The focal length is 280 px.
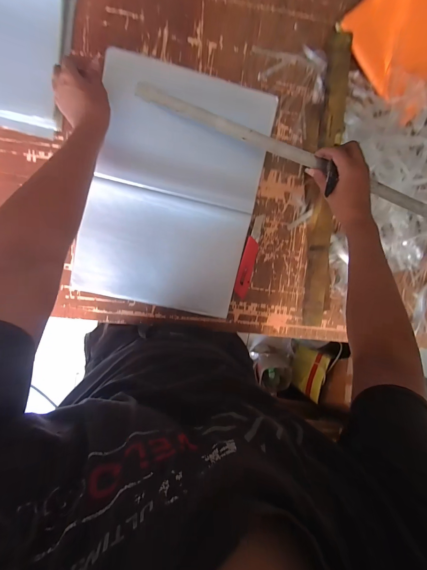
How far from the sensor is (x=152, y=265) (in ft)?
1.97

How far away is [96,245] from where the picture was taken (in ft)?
1.84

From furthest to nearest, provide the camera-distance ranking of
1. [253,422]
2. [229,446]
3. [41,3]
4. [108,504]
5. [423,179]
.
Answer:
[423,179] > [41,3] > [253,422] > [229,446] > [108,504]

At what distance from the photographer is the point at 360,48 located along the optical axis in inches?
21.90

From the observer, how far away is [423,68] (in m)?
0.59

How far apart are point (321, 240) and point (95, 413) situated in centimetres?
54.6

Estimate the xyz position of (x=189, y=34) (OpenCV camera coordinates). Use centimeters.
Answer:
(-4.6, -48.9, 53.8)

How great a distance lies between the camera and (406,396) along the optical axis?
340 millimetres

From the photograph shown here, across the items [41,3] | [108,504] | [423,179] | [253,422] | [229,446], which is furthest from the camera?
[423,179]

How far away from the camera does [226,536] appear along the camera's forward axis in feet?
0.57

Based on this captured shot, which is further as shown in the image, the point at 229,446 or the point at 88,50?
the point at 88,50

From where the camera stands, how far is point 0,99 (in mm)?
520

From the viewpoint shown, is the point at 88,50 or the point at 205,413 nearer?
the point at 205,413

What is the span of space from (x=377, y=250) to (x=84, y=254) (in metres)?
0.55

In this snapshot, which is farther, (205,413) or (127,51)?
(127,51)

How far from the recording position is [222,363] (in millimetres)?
410

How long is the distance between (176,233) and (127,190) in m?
0.13

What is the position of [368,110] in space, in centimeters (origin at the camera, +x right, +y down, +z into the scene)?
(32.0, -36.2, 57.1)

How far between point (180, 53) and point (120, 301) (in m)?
0.51

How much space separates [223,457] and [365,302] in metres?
0.35

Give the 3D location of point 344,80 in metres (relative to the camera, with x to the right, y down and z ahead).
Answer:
(0.264, -0.411, 0.557)

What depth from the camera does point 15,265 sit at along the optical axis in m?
0.30

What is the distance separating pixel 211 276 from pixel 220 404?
0.33 metres
